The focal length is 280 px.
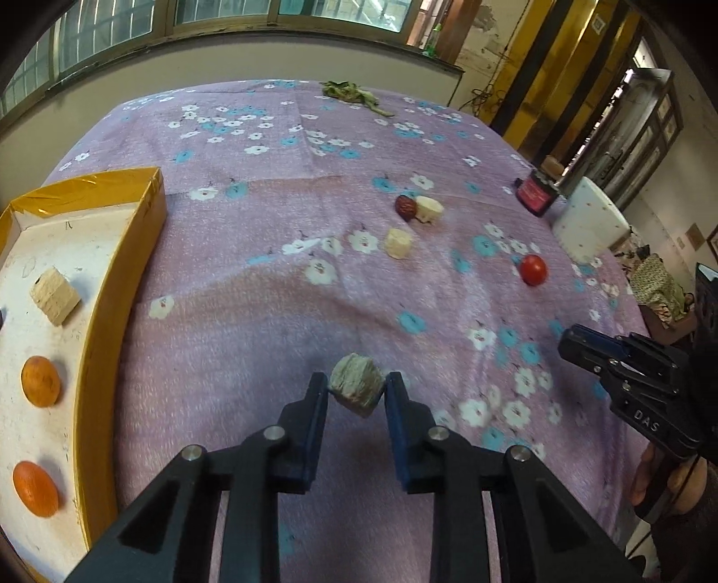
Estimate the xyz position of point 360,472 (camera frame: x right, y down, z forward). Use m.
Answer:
(0.003, 0.083, 0.122)

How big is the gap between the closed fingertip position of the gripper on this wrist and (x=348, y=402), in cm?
2.6

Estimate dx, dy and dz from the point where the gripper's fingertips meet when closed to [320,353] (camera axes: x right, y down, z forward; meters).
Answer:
(-0.019, -0.010, 0.021)

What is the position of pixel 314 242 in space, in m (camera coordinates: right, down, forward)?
(-0.027, -0.045, 0.183)

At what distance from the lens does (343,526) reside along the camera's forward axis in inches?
4.13

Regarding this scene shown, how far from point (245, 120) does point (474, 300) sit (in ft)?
1.151

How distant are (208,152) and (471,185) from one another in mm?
317

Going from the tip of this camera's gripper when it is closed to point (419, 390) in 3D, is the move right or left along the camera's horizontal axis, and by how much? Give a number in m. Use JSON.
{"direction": "right", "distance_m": 0.037}

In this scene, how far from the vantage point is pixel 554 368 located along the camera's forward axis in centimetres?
18.8

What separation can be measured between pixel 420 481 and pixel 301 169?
0.257 m

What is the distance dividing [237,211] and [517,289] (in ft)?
0.822

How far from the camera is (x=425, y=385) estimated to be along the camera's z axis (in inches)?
5.94

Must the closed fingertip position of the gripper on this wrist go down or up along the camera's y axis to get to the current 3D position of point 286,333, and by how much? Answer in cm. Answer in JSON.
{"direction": "up", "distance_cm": 2.1}

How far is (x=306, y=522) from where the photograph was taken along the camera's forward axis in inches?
4.04

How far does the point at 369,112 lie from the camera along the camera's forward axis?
37.5 cm

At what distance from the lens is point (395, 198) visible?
0.794 feet

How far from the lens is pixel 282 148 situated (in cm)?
25.3

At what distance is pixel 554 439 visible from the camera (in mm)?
153

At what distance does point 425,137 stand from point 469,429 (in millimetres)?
407

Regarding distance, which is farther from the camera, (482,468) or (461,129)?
(461,129)

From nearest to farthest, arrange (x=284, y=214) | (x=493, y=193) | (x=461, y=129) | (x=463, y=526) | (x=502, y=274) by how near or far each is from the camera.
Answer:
(x=463, y=526), (x=284, y=214), (x=502, y=274), (x=493, y=193), (x=461, y=129)

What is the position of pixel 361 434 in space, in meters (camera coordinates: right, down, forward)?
(0.004, 0.065, 0.133)

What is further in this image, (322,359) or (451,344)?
(451,344)

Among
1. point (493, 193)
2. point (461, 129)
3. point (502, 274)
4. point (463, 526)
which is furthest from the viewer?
point (461, 129)

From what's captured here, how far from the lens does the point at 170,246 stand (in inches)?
6.42

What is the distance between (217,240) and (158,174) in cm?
7.4

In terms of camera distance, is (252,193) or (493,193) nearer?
(252,193)
